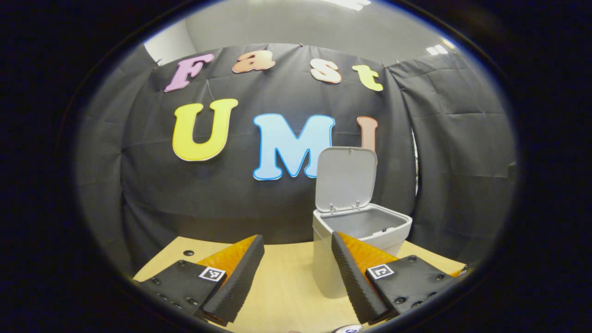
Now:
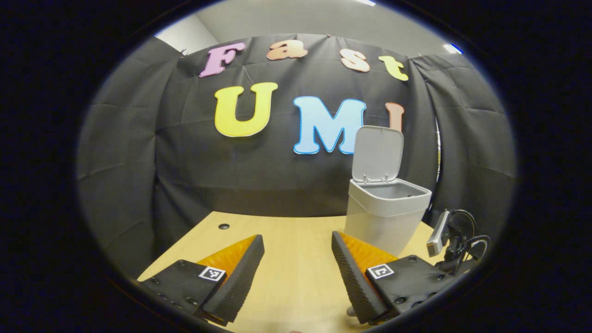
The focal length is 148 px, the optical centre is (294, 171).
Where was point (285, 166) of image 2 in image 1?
[246, 192]
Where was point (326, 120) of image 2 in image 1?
[290, 140]
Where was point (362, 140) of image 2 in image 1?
[327, 164]
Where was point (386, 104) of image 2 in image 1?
[358, 119]
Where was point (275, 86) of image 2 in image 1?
[236, 103]
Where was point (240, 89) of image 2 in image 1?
[200, 106]
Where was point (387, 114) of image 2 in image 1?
[358, 129]
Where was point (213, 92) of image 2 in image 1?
[174, 110]
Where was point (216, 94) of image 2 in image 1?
[176, 112]
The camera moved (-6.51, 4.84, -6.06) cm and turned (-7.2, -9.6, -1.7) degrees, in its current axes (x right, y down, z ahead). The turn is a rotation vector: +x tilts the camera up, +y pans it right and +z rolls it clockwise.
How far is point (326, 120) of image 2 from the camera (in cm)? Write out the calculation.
Same point in image 1: (290, 140)
Lens distortion: too large to triangulate
Depth by eye ≈ 64.7 cm
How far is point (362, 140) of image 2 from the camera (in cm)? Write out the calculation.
Same point in image 1: (327, 164)
Lens distortion: too large to triangulate
Depth by eye ≈ 43.7 cm
